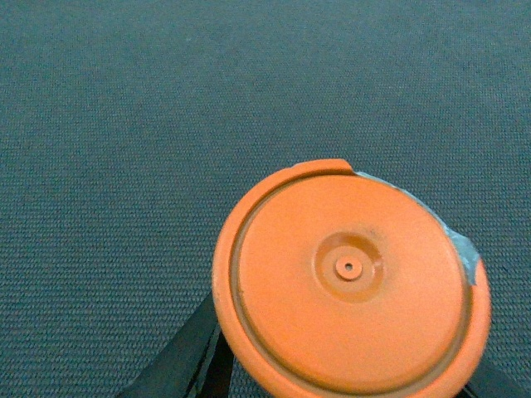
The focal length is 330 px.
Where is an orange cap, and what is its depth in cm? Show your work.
Position in the image: (345, 298)
Opposite edges: (212, 279), (486, 279)
Apparent size = 486 - 212 = 274 px
Physical size ≈ 5.5 cm
Distance from the camera = focal length · physical size / apparent size = 330 · 5.5 / 274 = 6.6 cm
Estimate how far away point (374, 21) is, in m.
0.256
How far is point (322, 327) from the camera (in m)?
0.062
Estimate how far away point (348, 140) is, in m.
0.182
